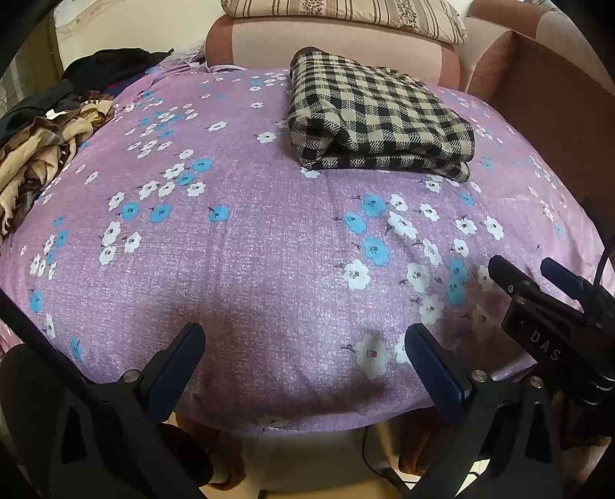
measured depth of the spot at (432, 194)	0.20m
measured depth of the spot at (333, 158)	0.21m
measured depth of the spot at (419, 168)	0.22m
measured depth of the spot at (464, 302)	0.14m
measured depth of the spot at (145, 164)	0.22m
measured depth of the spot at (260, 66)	0.50m
